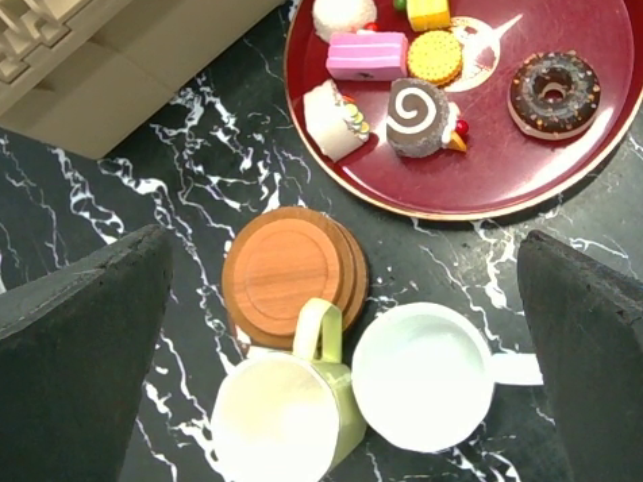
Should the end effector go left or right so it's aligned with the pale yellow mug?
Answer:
Should be left.
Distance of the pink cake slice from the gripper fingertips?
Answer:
I estimate 14.3 inches.
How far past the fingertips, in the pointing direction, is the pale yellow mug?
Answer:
0.9 inches.
